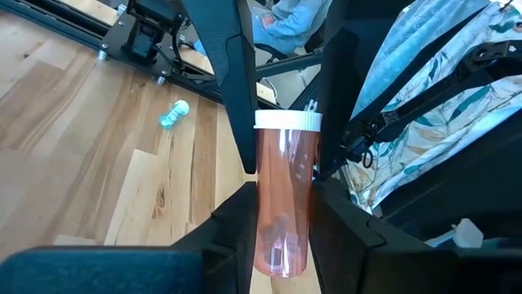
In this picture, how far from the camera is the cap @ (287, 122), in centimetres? About 9.1 centimetres.
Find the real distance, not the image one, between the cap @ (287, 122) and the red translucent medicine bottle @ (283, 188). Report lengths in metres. About 0.024 metres.
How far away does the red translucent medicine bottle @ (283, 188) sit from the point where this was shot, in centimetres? About 9.6 centimetres.
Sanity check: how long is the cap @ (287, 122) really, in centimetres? About 2.4 centimetres.
